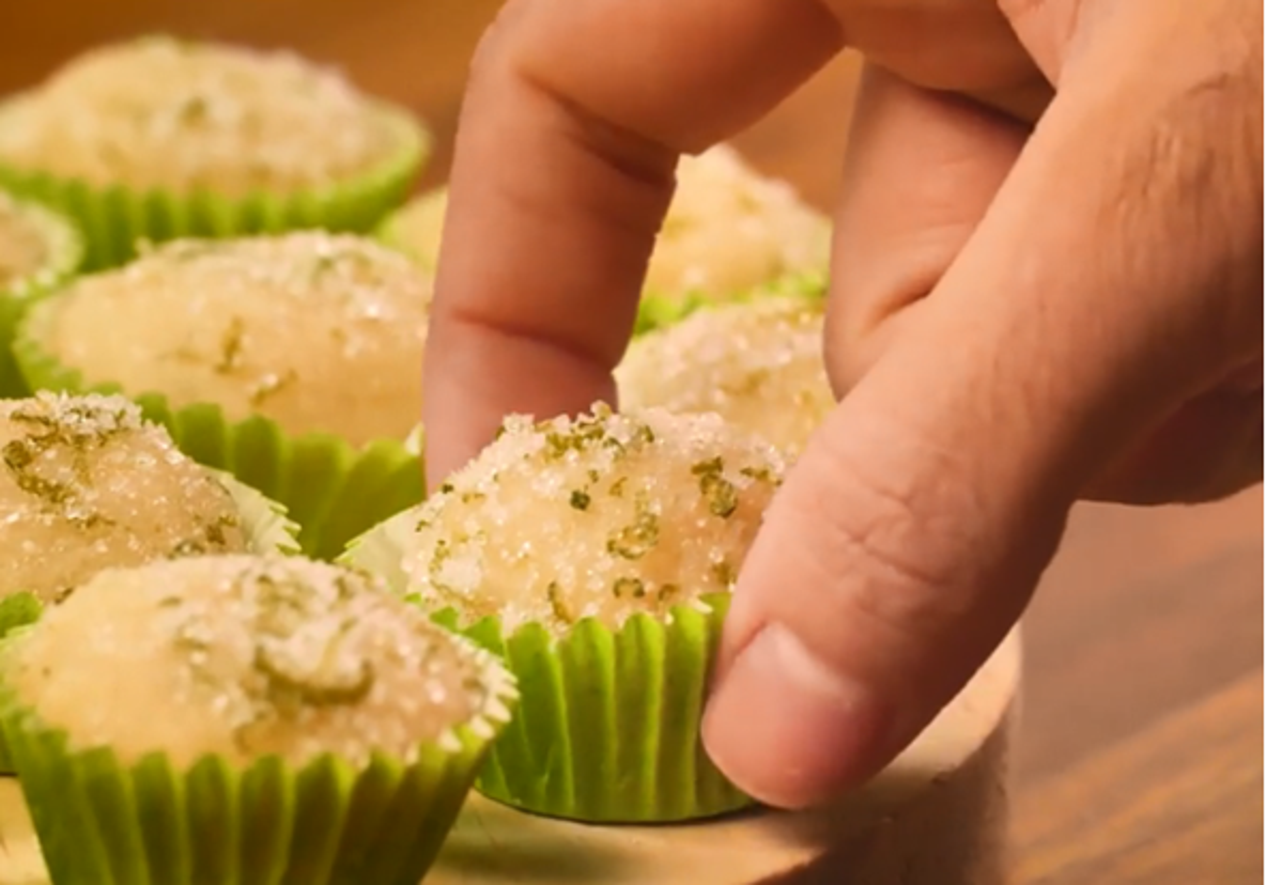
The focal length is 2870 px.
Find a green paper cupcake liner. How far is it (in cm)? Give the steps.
Pixel: (270, 458)
Endpoints: (13, 351), (411, 505)
Span in the image = sqrt((411 - 13)**2 + (505 - 351)**2) = 427 px
True span ~ 3.9 cm
Distance from the camera = focal length * true span / span in the image = 2870 * 3.9 / 427 = 26.2 cm
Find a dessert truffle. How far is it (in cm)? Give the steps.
Pixel: (593, 599)
Endpoints: (584, 415), (610, 821)
Span in the image = sqrt((610 - 584)**2 + (821 - 415)**2) = 407 px
True span ~ 3.1 cm
Distance from the camera = focal length * true span / span in the image = 2870 * 3.1 / 407 = 21.9 cm
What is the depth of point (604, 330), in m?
0.27
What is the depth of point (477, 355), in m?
0.26
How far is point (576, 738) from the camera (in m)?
0.22
